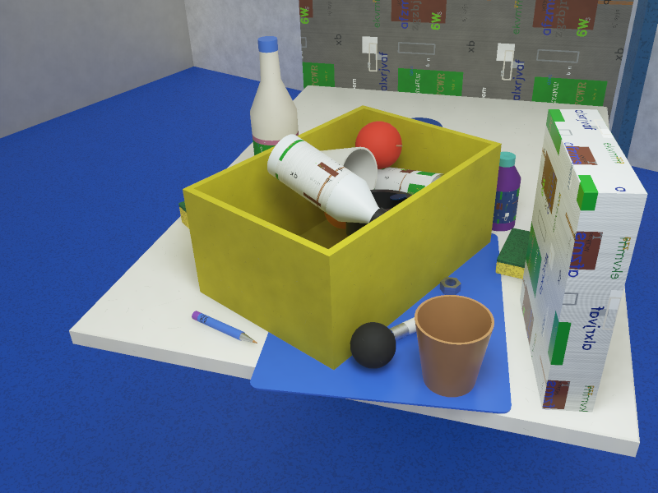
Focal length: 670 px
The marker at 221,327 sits 35.3 inches from the camera.
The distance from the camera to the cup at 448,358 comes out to 29.2 inches.
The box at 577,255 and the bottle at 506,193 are 16.5 inches apart.
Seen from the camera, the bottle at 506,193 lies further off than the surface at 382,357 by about 10.2 inches.
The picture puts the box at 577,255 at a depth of 25.7 inches.
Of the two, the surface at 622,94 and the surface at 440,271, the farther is the surface at 622,94.
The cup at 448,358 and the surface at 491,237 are 15.1 inches apart.
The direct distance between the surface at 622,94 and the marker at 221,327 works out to 82.4 inches.
